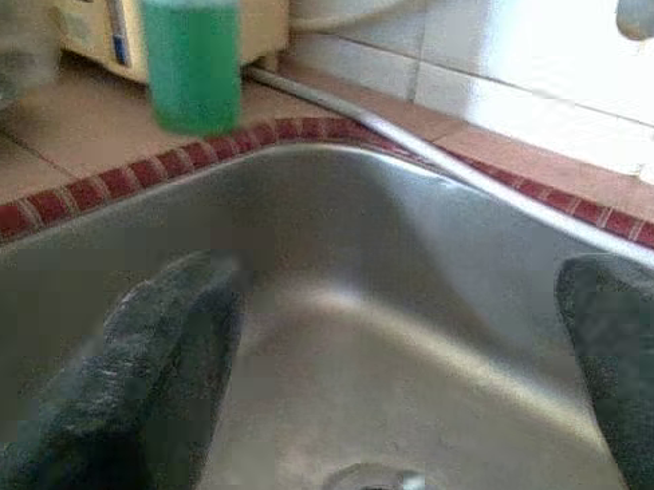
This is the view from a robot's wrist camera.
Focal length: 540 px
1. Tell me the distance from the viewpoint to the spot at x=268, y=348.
41.0 centimeters
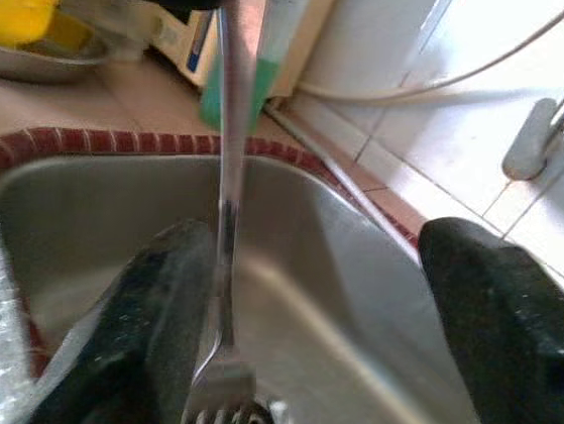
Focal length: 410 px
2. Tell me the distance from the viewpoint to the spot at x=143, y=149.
32.4 centimeters
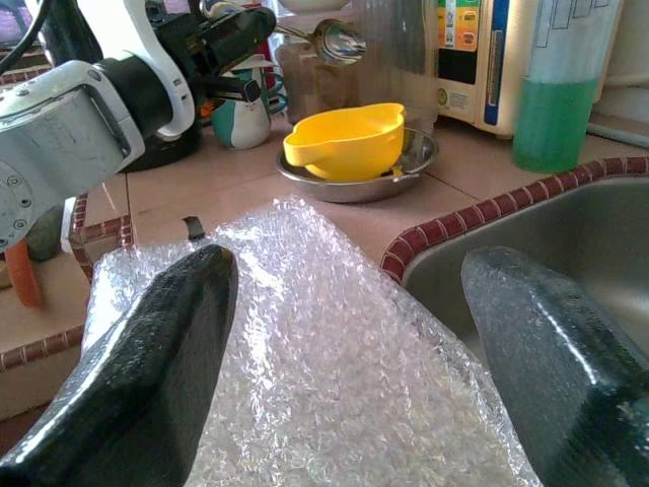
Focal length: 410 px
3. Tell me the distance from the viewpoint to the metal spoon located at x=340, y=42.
45.7 centimeters
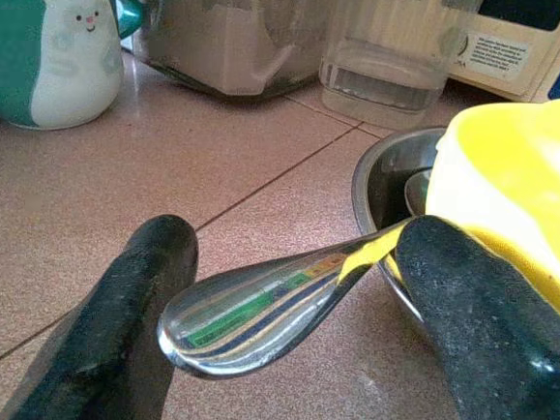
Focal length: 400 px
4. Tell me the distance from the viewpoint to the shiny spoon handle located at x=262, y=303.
7.4 centimeters
